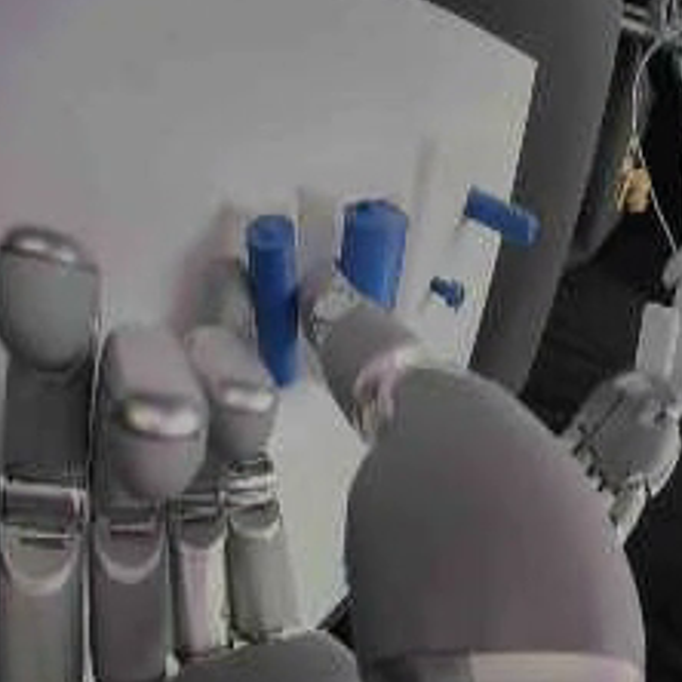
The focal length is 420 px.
[request] Find the depth of the small blue peg at pixel (x=499, y=219). Give it in metres. No need to be exact. Digits only.
[reply] 0.23
[request] which is nearer, pixel (x=124, y=311) or pixel (x=311, y=136)
[reply] pixel (x=124, y=311)
[request] Depth-wise, pixel (x=231, y=35) or pixel (x=238, y=262): which comes first?
[reply] pixel (x=231, y=35)
[request] What's the camera's distance to the upright blue cylinder at pixel (x=274, y=293)? Give it in metres. No need to be exact. Digits only.
[reply] 0.13
[request] the depth at pixel (x=496, y=317)? Give it in metres. No need to be exact. Digits only.
[reply] 0.42
[request] Estimate the distance from the camera to pixel (x=182, y=182). Give it in metres. No need to be exact. Digits only.
[reply] 0.11
[request] Quick one: depth of pixel (x=446, y=155)? Give it in metres. No need to be exact. Digits only.
[reply] 0.22
